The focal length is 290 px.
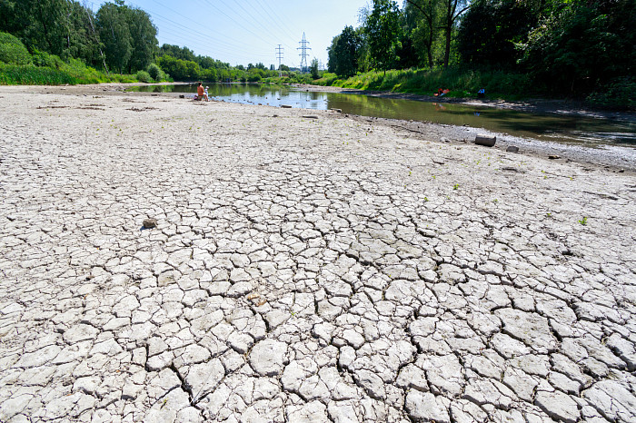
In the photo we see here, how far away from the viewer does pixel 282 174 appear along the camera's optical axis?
661 cm

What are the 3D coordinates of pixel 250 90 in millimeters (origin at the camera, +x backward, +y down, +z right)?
(-51469, -21823, -12178)

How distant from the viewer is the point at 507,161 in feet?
27.1

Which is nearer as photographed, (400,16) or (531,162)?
(531,162)

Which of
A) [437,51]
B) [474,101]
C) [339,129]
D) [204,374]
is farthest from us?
[437,51]

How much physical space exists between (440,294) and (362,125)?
11.4 metres

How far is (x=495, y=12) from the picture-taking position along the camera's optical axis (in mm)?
29266

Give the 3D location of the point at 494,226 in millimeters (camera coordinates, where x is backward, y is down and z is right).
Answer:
(-4617, 242, 2852)

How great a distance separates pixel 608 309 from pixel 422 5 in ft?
148

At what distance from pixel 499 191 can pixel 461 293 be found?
376 centimetres

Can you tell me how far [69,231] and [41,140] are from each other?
22.0ft

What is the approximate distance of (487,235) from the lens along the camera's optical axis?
436 centimetres

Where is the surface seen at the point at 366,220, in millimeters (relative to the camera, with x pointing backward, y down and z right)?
(-4762, 144, 809)

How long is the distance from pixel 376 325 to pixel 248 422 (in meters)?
1.41

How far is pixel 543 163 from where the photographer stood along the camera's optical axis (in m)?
8.16

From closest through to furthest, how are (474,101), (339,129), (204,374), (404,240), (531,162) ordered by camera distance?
(204,374) → (404,240) → (531,162) → (339,129) → (474,101)

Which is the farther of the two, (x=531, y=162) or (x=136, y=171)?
(x=531, y=162)

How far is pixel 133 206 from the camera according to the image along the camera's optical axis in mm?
4992

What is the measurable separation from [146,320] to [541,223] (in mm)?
5763

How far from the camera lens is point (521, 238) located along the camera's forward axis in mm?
4305

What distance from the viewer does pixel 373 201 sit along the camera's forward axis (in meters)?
5.39

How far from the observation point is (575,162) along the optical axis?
28.3ft

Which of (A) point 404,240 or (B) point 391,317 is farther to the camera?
(A) point 404,240
